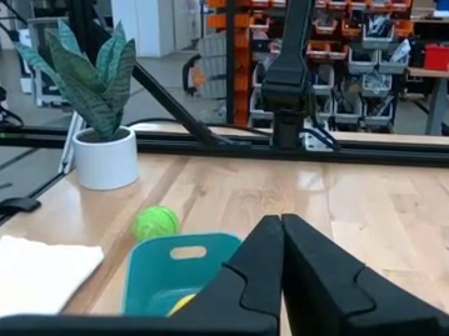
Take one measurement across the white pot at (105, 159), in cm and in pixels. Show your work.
Physical size ≈ 9.1 cm
Opposite edges: (75, 161), (137, 156)
Apparent size = √((137 − 75)² + (161 − 156)²) = 62 px
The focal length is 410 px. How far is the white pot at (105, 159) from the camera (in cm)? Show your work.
Distance = focal length × physical size ÷ apparent size = 410 × 9.1 ÷ 62 = 60.2 cm
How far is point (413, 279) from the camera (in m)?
0.427
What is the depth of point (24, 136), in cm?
80.4
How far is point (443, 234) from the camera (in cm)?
51.0
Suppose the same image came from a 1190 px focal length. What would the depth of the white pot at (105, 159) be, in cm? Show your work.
Distance = focal length × physical size ÷ apparent size = 1190 × 9.1 ÷ 62 = 174.7 cm
